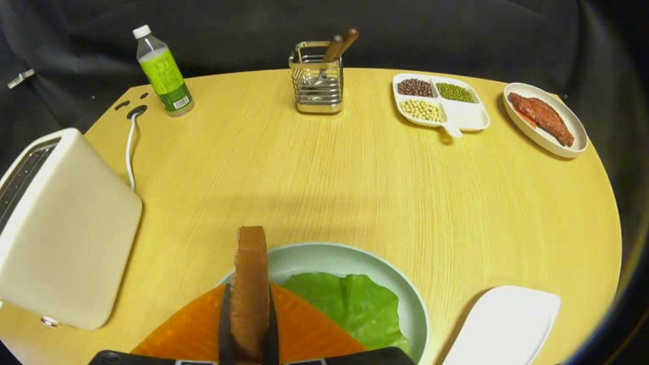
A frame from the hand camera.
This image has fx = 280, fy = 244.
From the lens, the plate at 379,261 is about 23.9 cm away.
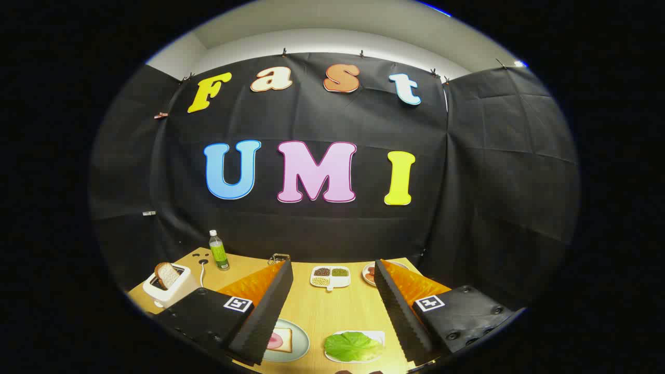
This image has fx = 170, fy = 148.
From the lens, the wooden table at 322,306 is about 44.5 cm away.
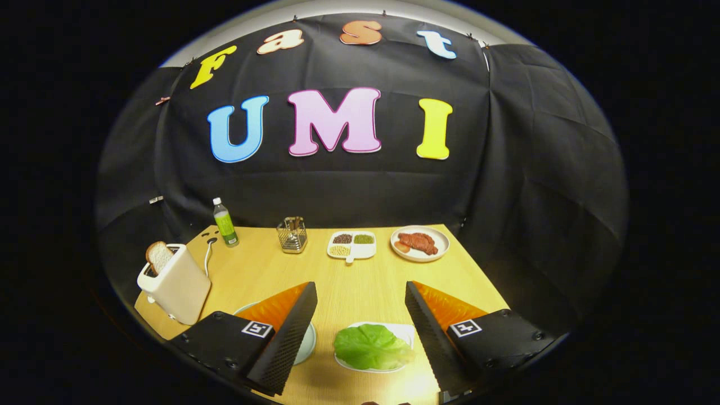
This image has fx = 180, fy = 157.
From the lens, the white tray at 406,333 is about 28.5 cm away.
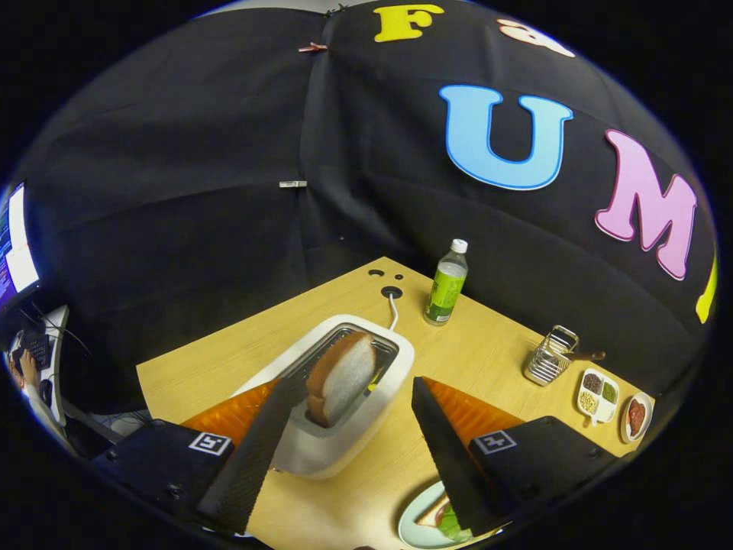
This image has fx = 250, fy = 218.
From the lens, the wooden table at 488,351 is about 46.2 cm away.
